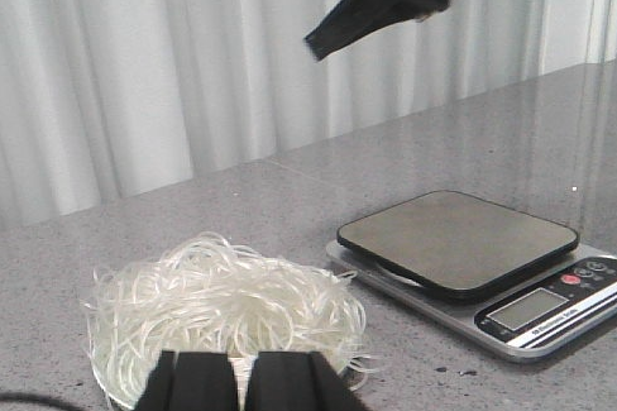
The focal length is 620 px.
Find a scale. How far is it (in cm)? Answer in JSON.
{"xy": [524, 309], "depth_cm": 40.9}
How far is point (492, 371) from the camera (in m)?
0.39
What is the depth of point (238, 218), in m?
0.67
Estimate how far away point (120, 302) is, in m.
0.40
